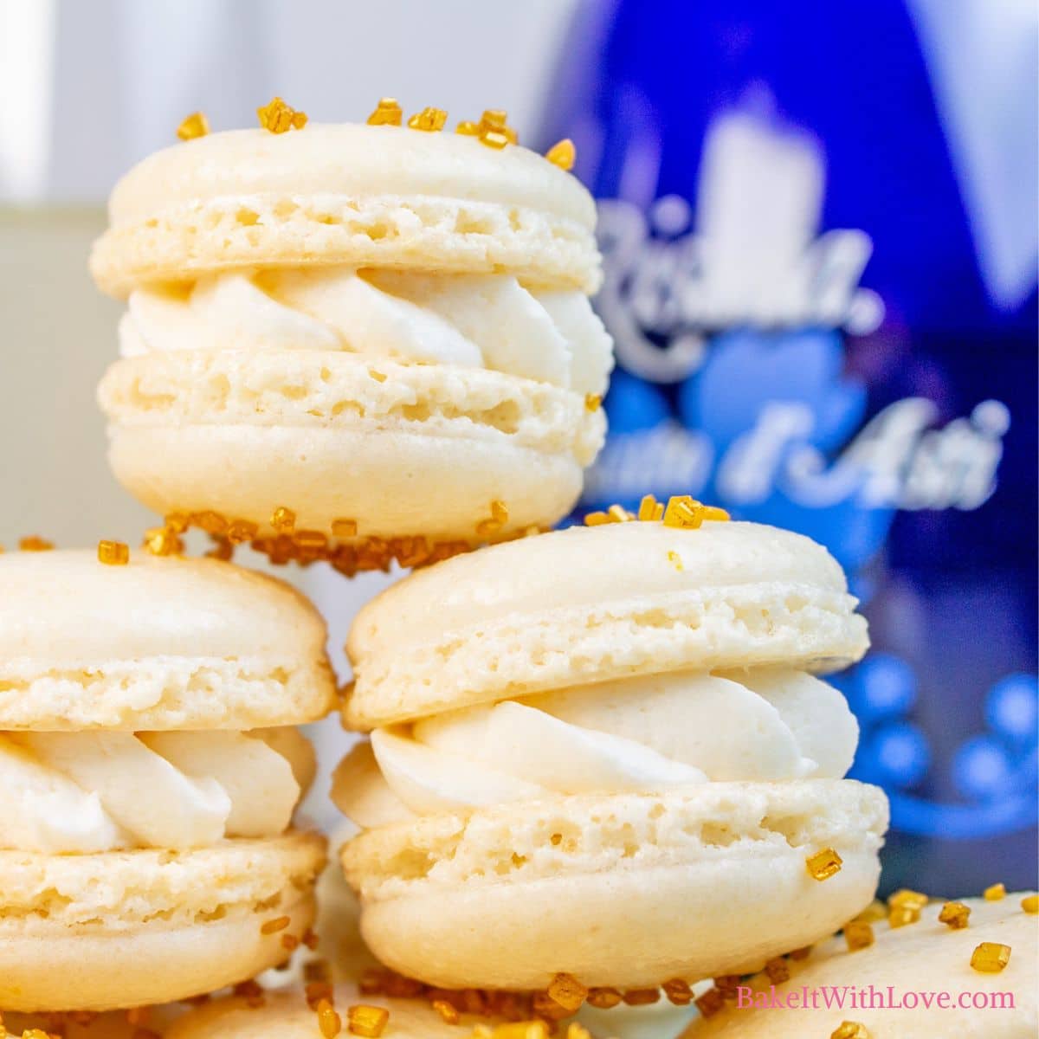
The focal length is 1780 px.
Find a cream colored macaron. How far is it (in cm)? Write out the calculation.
Pixel: (608, 759)
Endpoints: (358, 822), (841, 697)
Apparent size = √((841 − 358)² + (822 − 697)²) = 499 px
Actual size ≈ 4.1 cm
Distance from the camera = focal length × actual size / apparent size = 1780 × 4.1 / 499 = 14.6 cm
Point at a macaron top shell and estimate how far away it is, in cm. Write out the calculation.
Pixel: (599, 617)
Endpoints: (350, 646), (845, 584)
Apparent size = √((845 − 350)² + (646 − 584)²) = 499 px
Actual size ≈ 4.1 cm
Distance from the camera = focal length × actual size / apparent size = 1780 × 4.1 / 499 = 14.6 cm
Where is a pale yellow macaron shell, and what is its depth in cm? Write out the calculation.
Pixel: (616, 883)
Endpoints: (363, 913), (878, 850)
Apparent size = √((878 − 363)² + (913 − 850)²) = 519 px
Actual size ≈ 4.2 cm
Distance from the camera = focal length × actual size / apparent size = 1780 × 4.2 / 519 = 14.4 cm
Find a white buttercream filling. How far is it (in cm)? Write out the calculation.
Pixel: (603, 743)
Endpoints: (338, 776), (848, 713)
Apparent size = √((848 − 338)² + (776 − 713)²) = 514 px
Actual size ≈ 4.3 cm
Distance from the camera = focal length × actual size / apparent size = 1780 × 4.3 / 514 = 14.9 cm
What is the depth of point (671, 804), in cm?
14.2
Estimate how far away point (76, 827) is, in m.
0.147
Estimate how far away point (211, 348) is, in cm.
15.5
